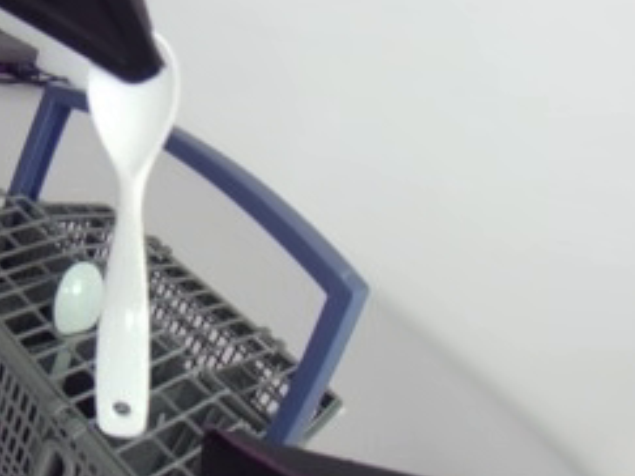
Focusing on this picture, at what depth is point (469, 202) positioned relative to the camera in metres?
0.746

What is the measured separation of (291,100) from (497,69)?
0.306 metres

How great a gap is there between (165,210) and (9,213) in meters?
0.431

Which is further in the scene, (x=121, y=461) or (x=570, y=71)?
(x=570, y=71)

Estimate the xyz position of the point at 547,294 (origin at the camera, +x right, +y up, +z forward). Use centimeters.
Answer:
(29.3, -6.1, 70.4)

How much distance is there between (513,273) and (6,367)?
0.621 metres

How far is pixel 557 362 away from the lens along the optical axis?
703 mm

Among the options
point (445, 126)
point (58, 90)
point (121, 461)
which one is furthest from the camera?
point (445, 126)

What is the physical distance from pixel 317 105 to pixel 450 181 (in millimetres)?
217

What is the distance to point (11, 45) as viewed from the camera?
38.82 inches

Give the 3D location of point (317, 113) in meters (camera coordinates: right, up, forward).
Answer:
(0.006, 0.173, 0.833)

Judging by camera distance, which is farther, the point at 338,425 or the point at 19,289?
the point at 338,425

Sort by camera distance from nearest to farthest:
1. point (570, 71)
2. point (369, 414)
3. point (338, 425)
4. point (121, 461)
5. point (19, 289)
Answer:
point (121, 461) < point (19, 289) < point (338, 425) < point (369, 414) < point (570, 71)

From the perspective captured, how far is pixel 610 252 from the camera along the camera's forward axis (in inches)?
26.07

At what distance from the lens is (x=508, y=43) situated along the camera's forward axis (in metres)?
0.693

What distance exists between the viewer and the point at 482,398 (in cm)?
70.6

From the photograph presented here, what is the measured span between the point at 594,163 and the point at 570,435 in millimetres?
327

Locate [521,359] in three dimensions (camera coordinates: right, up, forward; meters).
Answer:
(0.271, -0.144, 0.726)

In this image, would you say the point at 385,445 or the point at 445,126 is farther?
the point at 445,126

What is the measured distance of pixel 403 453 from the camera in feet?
1.720

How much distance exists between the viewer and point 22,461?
0.250 meters

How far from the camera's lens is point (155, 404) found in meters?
0.246

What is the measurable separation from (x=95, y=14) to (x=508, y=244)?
659 mm
